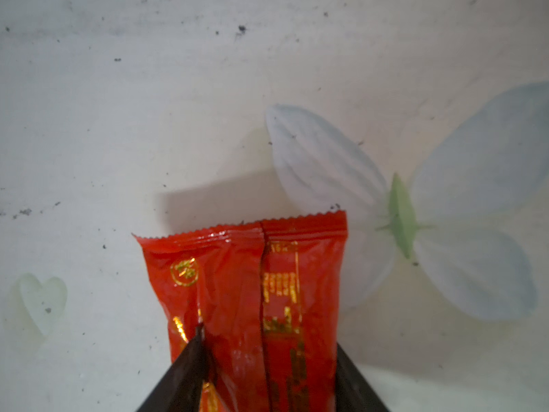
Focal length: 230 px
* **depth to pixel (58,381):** 12.0 centimetres.
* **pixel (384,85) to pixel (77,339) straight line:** 19.1 centimetres.
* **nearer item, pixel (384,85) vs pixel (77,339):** Pixel (384,85).
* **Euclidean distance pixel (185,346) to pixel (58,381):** 11.1 centimetres.
